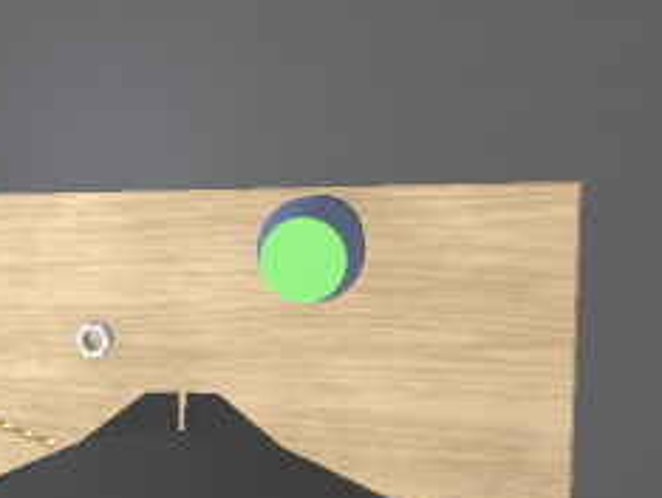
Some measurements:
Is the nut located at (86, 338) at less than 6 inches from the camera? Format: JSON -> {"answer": false}
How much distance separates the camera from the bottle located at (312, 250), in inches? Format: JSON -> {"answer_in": 8.8}
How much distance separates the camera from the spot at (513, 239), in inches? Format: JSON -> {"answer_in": 14.0}
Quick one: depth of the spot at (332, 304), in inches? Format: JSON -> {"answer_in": 14.2}
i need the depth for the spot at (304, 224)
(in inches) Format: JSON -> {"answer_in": 8.8}
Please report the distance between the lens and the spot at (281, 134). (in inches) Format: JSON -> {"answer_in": 40.3}
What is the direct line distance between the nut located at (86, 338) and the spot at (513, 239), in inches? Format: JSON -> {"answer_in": 9.6}
